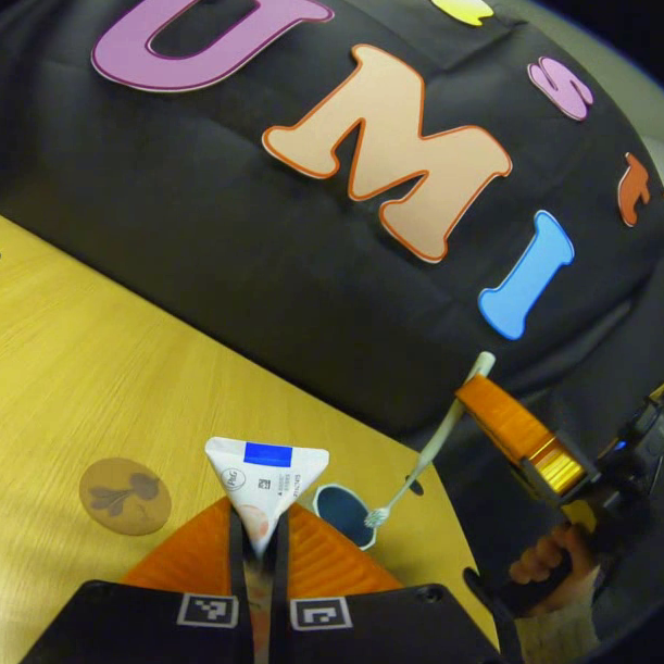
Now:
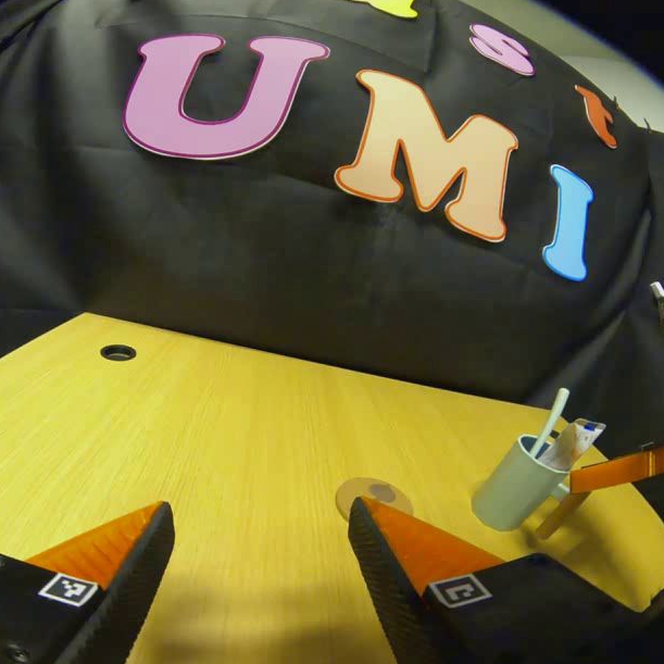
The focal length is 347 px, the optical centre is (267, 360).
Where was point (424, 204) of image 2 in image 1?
[356, 193]
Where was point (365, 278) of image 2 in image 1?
[258, 251]
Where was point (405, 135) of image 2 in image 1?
[372, 116]
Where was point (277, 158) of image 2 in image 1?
[216, 104]
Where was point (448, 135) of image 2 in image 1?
[426, 133]
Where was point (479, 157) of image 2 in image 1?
[453, 167]
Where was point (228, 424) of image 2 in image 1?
[27, 358]
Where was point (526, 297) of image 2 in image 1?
[439, 331]
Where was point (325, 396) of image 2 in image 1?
[155, 359]
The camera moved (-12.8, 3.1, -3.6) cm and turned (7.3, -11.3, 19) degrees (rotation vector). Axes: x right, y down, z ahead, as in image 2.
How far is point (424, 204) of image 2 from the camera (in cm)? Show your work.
Same point in image 1: (356, 193)
Lens distortion: too large to triangulate
Depth ~ 48.5 cm
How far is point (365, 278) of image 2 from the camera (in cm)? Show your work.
Same point in image 1: (258, 251)
Lens distortion: too large to triangulate
Depth ~ 54.9 cm
